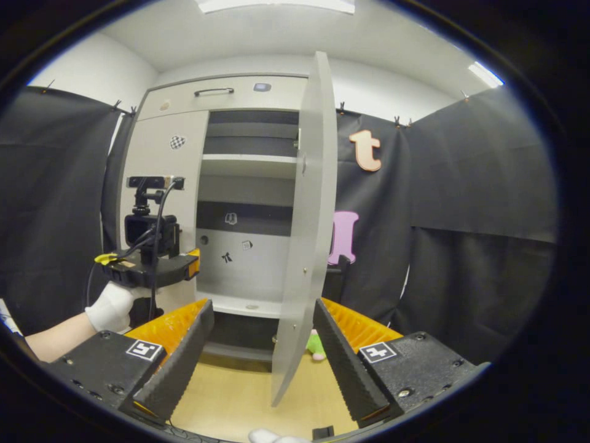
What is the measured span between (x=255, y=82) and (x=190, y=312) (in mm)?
607

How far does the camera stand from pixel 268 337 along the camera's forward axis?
0.588 metres

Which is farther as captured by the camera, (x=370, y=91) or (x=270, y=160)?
(x=370, y=91)

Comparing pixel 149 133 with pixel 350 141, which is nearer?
pixel 149 133

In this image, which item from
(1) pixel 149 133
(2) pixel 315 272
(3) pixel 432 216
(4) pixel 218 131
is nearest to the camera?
(2) pixel 315 272

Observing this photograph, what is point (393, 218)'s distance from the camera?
104.8 cm

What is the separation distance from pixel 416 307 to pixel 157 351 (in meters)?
1.245

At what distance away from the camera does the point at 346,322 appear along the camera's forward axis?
0.110 meters

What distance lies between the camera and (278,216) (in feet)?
2.482

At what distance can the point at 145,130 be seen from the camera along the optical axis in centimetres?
37.6

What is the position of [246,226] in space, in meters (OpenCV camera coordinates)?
(-0.191, 0.023, 0.752)

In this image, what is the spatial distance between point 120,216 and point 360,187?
1.092 m

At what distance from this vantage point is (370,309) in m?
0.994

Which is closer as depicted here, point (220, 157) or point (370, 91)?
point (220, 157)

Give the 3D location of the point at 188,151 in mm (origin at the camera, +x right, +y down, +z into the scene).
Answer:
(-255, -201, 403)

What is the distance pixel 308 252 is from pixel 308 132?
0.210 metres

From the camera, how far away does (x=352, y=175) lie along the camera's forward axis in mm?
1045

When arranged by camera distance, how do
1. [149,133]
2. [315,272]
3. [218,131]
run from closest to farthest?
1. [315,272]
2. [149,133]
3. [218,131]

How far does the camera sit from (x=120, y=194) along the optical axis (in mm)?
375

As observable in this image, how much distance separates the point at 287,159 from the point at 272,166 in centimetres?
6.9

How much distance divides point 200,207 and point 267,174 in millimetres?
328

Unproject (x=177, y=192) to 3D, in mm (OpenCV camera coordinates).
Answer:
(-277, -82, 405)

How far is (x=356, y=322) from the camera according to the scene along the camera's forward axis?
106mm
